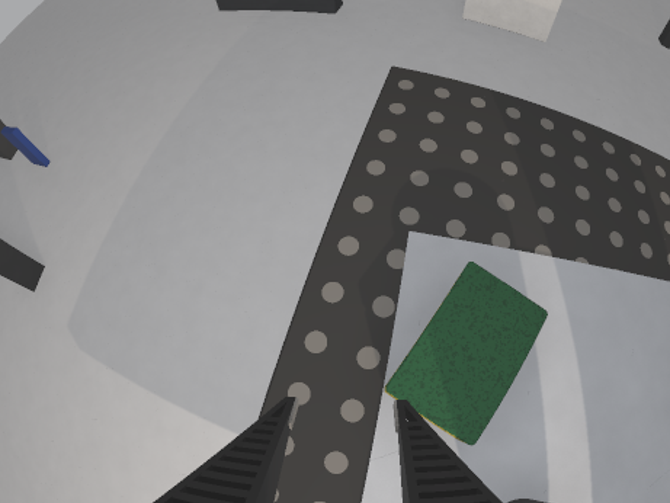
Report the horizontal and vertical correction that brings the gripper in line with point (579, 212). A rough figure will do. right by 182 millimeters, up by 70 millimeters
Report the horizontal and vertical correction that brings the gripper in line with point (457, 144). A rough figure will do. right by 82 millimeters, up by 119 millimeters
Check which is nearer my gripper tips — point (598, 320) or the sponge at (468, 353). the sponge at (468, 353)
